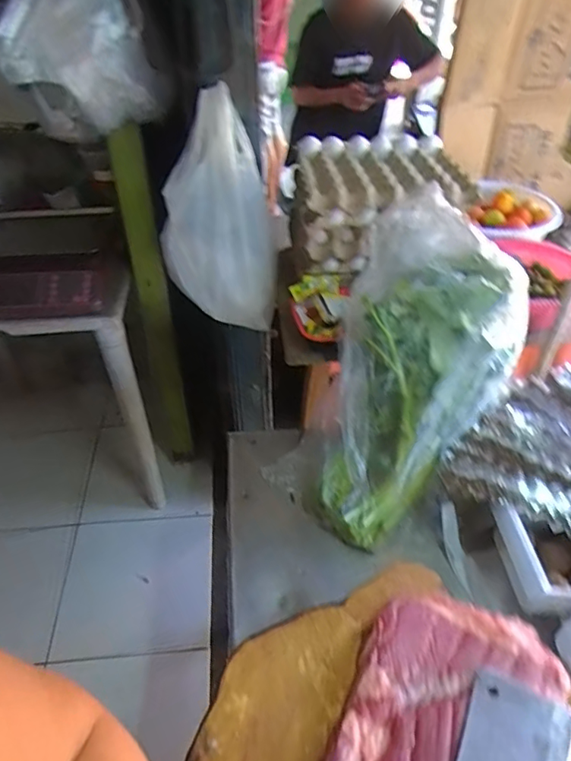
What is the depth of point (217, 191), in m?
0.984
